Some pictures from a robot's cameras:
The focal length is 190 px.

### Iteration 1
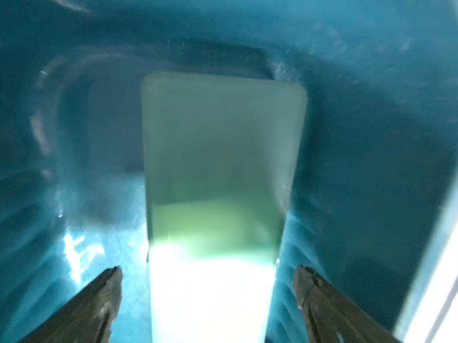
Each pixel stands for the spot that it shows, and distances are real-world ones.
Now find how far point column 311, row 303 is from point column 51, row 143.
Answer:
~5.7 inches
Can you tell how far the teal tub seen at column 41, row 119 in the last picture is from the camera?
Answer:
3.3 inches or so.

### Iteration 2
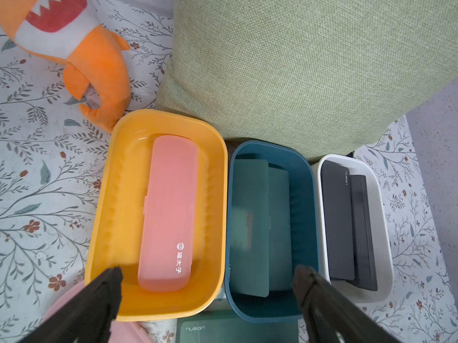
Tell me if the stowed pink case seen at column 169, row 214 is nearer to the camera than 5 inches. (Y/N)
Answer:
N.
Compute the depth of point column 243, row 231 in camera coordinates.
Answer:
It's about 11.9 inches away.
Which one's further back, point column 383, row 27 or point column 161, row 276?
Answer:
Point column 161, row 276 is further.
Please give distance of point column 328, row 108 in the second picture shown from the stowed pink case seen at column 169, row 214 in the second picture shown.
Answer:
I'd say 10.2 inches.
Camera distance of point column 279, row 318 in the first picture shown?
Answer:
Roughly 5.6 inches.
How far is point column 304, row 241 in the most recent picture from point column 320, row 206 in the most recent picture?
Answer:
They're about 2.5 inches apart.
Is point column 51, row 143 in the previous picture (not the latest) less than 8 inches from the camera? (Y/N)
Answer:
Y.
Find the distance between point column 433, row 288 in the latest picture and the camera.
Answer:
Approximately 20.6 inches.
